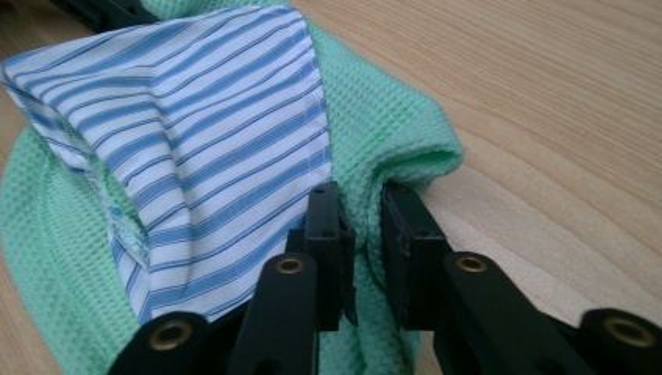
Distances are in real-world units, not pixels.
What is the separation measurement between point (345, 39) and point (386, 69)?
2.6cm

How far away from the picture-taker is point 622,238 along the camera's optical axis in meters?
0.107

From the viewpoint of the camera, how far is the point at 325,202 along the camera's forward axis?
8.5 cm

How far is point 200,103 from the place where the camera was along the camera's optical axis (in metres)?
0.111

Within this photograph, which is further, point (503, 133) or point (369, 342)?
point (503, 133)

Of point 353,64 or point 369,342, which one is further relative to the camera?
point 353,64

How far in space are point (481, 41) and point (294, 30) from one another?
8.7 centimetres

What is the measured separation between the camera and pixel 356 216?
0.089m

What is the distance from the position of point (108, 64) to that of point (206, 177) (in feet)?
0.172

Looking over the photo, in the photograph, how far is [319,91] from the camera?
4.23 inches

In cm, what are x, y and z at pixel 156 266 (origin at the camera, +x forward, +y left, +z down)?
(8.6, 4.4, 2.0)

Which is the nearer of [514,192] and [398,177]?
[398,177]

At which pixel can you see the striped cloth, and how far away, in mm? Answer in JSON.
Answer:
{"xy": [202, 100], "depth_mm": 111}

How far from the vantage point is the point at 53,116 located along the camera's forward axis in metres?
0.099

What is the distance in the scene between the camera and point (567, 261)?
10.5cm

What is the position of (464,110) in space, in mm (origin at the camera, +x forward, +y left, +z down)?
(133, -53, -30)

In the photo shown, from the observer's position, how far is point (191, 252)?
0.089 metres

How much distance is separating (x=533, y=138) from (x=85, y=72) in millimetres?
155

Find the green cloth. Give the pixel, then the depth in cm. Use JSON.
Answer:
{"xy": [391, 124], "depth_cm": 9.4}
